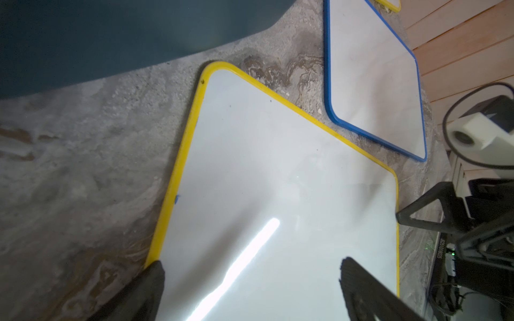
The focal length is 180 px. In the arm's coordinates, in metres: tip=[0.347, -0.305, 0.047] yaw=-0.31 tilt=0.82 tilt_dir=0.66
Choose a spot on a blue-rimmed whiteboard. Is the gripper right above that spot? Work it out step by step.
Blue-rimmed whiteboard: at (372, 74)
Spot straight below the gripper: (227, 251)
Gap right in the picture ~ 0.220 m
Gap up in the picture ~ 0.202 m
Picture right, in the arm's axes = (cos(yaw), sin(yaw)) = (cos(-0.31), sin(-0.31)) = (0.952, -0.305)
Picture up, in the arm's axes = (-sin(yaw), cos(yaw)) = (0.305, 0.952)
Move = gap right * picture right + gap up * picture up = 0.220 * (0.952, -0.305) + 0.202 * (0.305, 0.952) = (0.271, 0.125) m
Goal = tip + move = (0.347, -0.305) + (0.271, 0.125) = (0.618, -0.180) m
Distance to move = sqrt(0.271**2 + 0.125**2) = 0.298 m
Lined up (within 0.02 m)? 0.298 >= 0.02, so no
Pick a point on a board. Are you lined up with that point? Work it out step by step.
Board: at (281, 201)
Spot straight below the gripper: (227, 251)
Gap right in the picture ~ 0.048 m
Gap up in the picture ~ 0.031 m
Picture right, in the arm's axes = (cos(yaw), sin(yaw)) = (cos(-0.31), sin(-0.31)) = (0.952, -0.305)
Picture up, in the arm's axes = (-sin(yaw), cos(yaw)) = (0.305, 0.952)
Move = gap right * picture right + gap up * picture up = 0.048 * (0.952, -0.305) + 0.031 * (0.305, 0.952) = (0.055, 0.015) m
Goal = tip + move = (0.347, -0.305) + (0.055, 0.015) = (0.402, -0.290) m
Distance to move = sqrt(0.055**2 + 0.015**2) = 0.057 m
Lined up (within 0.02 m)? 0.057 >= 0.02, so no
